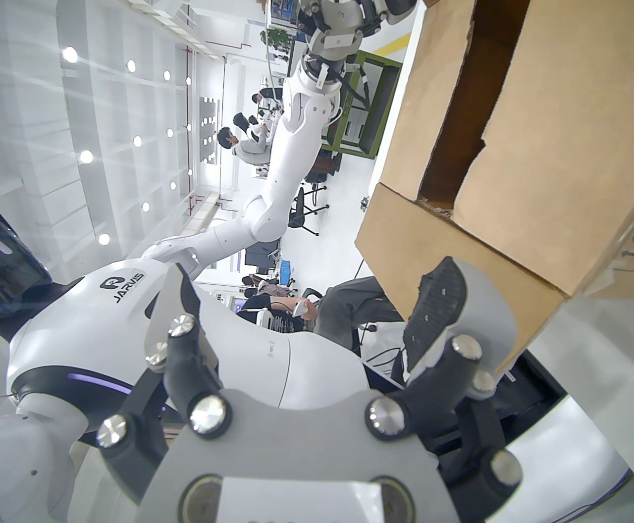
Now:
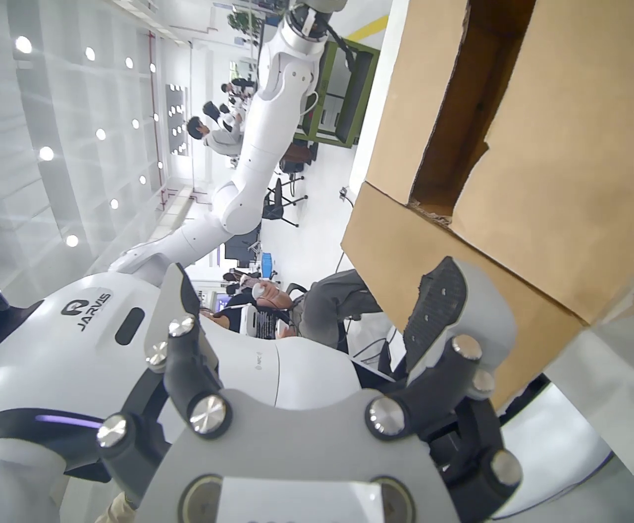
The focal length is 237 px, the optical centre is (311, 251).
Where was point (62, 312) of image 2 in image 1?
[101, 286]
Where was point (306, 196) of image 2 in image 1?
[327, 205]
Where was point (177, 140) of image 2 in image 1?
[207, 149]
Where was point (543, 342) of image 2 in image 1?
[531, 317]
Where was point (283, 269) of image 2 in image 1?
[301, 277]
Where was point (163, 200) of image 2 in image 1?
[191, 206]
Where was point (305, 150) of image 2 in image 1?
[329, 161]
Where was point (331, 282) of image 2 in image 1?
[347, 288]
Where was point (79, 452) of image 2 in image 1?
[100, 414]
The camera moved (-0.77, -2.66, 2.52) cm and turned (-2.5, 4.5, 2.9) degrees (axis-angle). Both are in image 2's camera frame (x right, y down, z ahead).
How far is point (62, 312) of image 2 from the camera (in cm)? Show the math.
Match in image 1: (101, 286)
Lens distortion: too large to triangulate
Depth by eye ~ 31.0 cm
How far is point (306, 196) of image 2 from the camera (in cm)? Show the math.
Match in image 1: (327, 205)
Lens distortion: small
Without the rotation = (327, 205) rotated by (2.5, -4.5, -2.9) degrees = (306, 194)
Shift in y = 194 - 196 = -2 px, too small to triangulate
Depth by eye ~ 340.9 cm
